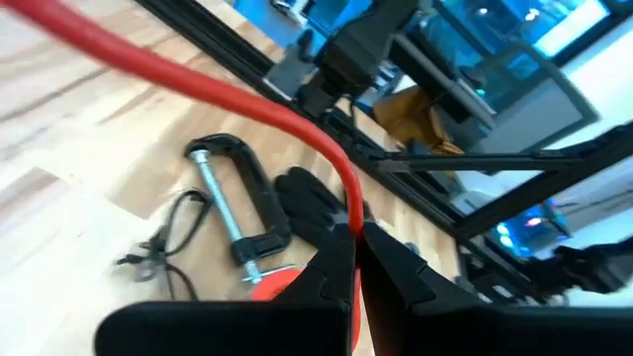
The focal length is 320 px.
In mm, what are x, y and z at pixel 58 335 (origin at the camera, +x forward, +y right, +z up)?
(199, -164, -97)

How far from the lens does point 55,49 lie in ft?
1.02

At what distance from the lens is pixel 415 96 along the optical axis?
1.28 metres

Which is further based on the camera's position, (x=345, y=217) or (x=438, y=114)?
(x=438, y=114)

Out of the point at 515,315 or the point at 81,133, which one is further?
the point at 81,133

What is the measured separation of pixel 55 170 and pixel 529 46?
1465 mm

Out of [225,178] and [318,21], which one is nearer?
[225,178]

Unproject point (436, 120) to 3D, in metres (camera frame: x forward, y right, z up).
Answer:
(1.262, 0.463, 0.241)

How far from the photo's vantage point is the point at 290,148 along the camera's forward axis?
45.1cm

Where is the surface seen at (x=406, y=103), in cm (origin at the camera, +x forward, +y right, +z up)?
(128.2, 34.7, 31.2)

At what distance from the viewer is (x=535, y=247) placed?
2.54m

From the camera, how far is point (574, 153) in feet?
1.50

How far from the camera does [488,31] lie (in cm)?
307.5

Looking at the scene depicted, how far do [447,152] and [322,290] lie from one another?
1238 millimetres

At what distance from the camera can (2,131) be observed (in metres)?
0.24

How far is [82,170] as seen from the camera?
0.864 feet

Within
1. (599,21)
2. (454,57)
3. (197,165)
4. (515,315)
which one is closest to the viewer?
(515,315)

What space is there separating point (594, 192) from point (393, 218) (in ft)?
10.81

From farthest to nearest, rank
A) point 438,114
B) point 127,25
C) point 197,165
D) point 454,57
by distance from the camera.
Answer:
point 438,114
point 454,57
point 127,25
point 197,165

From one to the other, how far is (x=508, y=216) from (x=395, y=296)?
1.863 ft

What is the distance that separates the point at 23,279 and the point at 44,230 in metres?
0.04

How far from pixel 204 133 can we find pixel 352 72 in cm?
21.1

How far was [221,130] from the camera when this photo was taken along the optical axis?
1.276ft
